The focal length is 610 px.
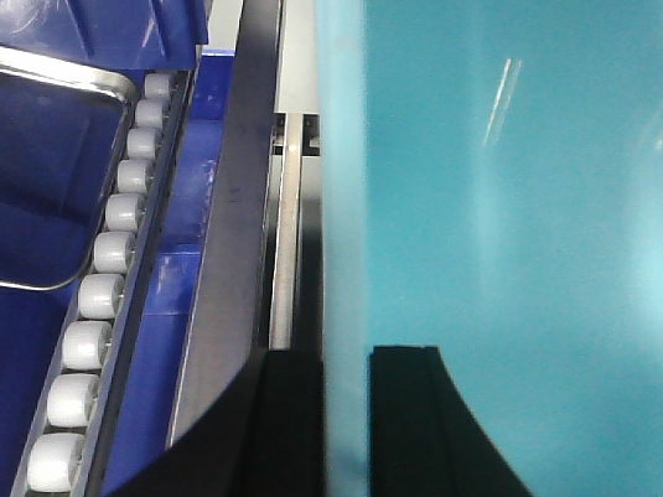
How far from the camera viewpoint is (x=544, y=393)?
0.707 feet

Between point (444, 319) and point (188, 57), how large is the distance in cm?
35.3

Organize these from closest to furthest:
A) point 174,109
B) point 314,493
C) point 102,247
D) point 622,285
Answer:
1. point 314,493
2. point 622,285
3. point 102,247
4. point 174,109

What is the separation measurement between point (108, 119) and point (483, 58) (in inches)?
14.37

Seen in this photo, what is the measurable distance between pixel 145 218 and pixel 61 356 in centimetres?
10.2

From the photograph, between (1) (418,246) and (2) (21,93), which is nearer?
(1) (418,246)

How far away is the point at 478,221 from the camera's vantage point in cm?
22.2

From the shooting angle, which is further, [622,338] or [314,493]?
[622,338]

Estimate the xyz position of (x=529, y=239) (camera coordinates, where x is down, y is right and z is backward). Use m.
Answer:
(-0.003, 0.069, -0.214)

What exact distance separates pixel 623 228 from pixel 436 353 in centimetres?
12.6

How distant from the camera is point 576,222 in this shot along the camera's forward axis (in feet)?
0.69

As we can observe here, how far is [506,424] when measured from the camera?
224mm

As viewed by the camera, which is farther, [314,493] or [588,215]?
[588,215]

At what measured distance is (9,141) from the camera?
479 millimetres

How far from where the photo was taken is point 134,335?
422 millimetres

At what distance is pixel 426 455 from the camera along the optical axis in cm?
8.3

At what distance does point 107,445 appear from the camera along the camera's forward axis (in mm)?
390

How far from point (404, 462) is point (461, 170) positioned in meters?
0.16

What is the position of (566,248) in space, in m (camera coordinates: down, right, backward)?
(0.000, 0.080, -0.209)

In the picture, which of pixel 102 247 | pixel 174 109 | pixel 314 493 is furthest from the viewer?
pixel 174 109

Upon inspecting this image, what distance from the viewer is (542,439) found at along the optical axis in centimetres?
22.1

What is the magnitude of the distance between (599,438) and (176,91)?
0.40 metres

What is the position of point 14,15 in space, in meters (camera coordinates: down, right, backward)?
(-0.175, -0.239, -0.456)
